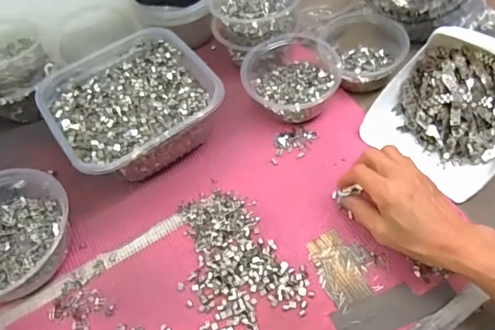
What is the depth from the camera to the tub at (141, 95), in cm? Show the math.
Edges: (59, 146), (211, 69)
True span parallel to the image plane ≈ 20.4 cm
Span in the image = √((211 − 59)² + (146 − 69)²) = 170 px
Focal length ≈ 430 px
Depth = focal length × true span ÷ span in the image = 430 × 20.4 ÷ 170 = 51.6 cm
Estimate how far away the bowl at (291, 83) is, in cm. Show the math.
Edges: (240, 75), (342, 75)
True span parallel to the image plane ≈ 12.7 cm
Span in the image = 342 − 240 = 102 px
Depth = focal length × true span ÷ span in the image = 430 × 12.7 ÷ 102 = 53.5 cm
